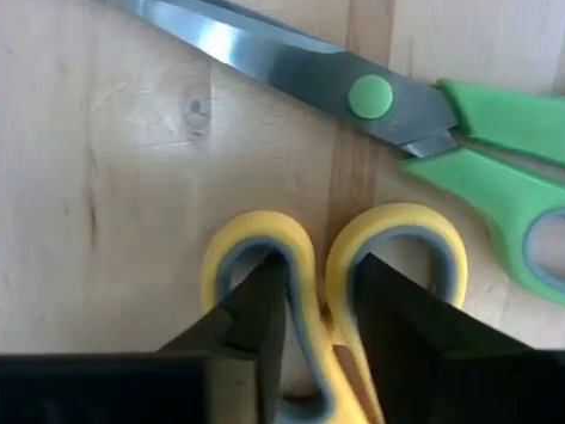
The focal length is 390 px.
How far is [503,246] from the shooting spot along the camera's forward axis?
0.102 m

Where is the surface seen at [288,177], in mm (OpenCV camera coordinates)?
(2, -9, 103)

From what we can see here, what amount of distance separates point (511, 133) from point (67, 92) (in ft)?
0.354

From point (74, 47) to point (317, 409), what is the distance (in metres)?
0.116

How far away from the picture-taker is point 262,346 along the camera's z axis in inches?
2.52

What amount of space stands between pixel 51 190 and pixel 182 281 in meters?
0.041

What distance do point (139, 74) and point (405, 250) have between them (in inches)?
3.24

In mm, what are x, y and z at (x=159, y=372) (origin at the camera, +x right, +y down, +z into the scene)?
(-11, 14, 34)

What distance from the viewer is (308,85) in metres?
0.092

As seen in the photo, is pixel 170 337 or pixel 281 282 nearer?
pixel 281 282

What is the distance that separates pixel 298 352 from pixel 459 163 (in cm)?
6.8

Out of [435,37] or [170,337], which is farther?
[170,337]

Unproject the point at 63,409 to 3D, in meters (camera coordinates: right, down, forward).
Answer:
(-0.020, 0.018, 0.035)

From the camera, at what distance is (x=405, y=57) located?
95 millimetres

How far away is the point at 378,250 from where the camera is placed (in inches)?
4.20

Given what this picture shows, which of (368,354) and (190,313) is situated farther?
(190,313)

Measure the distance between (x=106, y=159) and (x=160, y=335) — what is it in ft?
0.172

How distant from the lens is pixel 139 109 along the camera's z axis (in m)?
0.097

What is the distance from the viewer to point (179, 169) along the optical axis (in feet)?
0.332

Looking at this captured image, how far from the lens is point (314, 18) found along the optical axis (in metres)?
0.092

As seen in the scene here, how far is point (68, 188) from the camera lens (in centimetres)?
10.2
